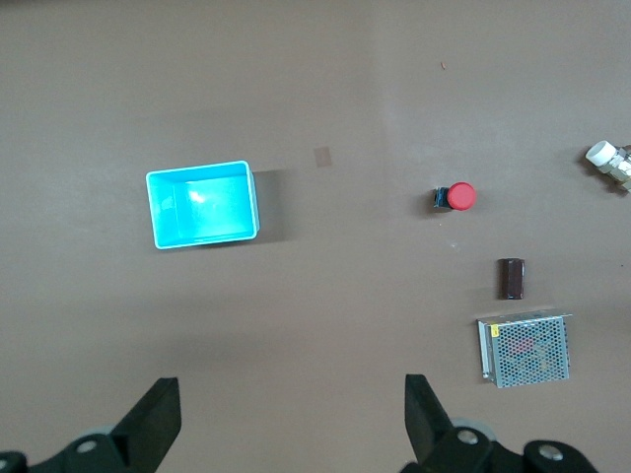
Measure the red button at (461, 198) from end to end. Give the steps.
True size ≈ 3.8 cm
Endpoints: (461, 182), (461, 210)
Apparent size = 210 − 182 = 28 px
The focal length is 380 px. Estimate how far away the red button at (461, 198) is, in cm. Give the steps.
Depth = focal length × true size ÷ apparent size = 380 × 3.8 ÷ 28 = 51.6 cm
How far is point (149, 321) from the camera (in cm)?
61.6
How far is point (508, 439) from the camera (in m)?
0.625
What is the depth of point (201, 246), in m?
0.605
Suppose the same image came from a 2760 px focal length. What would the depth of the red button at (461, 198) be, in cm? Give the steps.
Depth = focal length × true size ÷ apparent size = 2760 × 3.8 ÷ 28 = 374.6 cm
